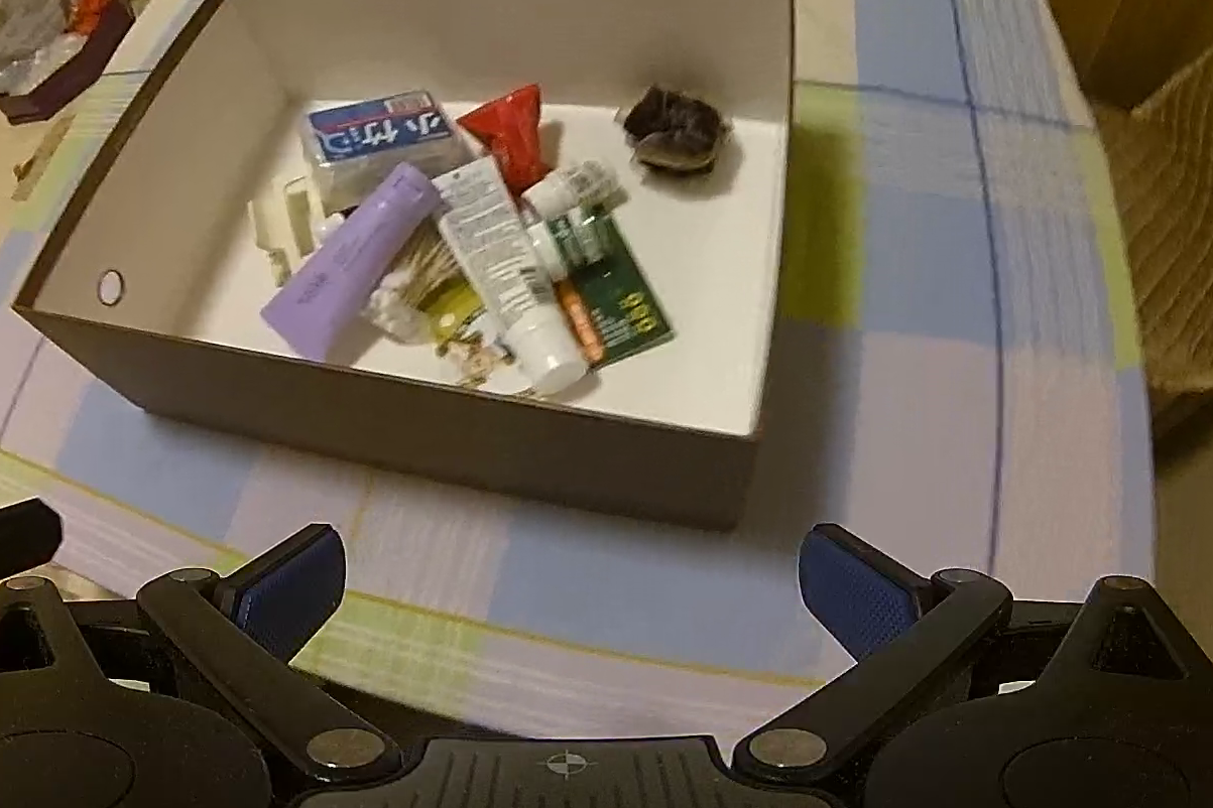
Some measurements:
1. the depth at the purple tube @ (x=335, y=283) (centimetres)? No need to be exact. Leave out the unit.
36
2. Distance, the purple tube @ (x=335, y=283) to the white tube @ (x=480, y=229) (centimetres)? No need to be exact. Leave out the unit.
8
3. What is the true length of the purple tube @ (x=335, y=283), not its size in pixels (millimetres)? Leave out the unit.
108
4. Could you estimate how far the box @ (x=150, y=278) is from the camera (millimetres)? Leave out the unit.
373
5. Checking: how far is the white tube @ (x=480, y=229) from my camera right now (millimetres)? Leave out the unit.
367
